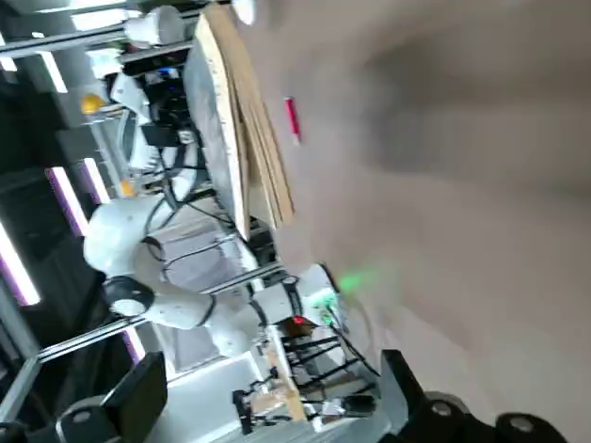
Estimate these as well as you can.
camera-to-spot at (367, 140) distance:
0.673 metres
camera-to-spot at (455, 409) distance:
0.093 metres
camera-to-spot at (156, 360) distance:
0.133 metres
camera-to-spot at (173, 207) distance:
0.646 metres
